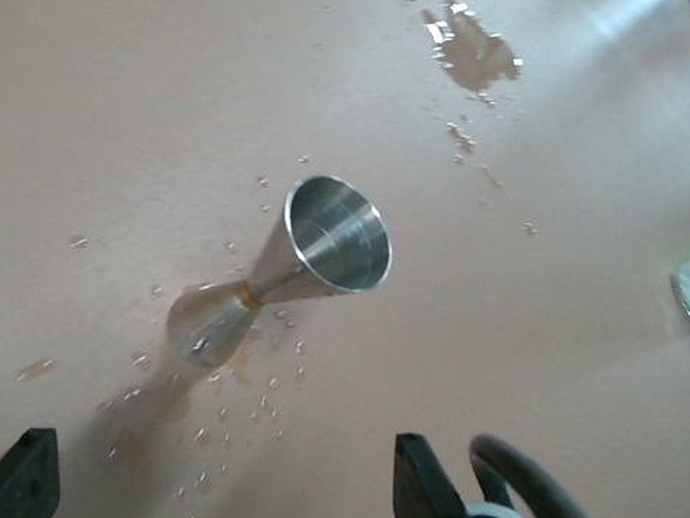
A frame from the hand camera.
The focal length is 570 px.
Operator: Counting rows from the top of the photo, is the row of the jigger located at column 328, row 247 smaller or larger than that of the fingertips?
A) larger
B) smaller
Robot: B
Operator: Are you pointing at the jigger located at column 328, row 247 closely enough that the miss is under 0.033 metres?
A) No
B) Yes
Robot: A
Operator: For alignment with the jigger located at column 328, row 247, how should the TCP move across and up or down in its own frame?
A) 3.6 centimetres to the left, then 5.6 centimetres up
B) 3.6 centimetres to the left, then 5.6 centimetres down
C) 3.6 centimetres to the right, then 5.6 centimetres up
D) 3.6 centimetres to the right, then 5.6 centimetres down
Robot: C
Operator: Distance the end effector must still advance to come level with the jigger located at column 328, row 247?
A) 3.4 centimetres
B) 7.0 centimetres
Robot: B
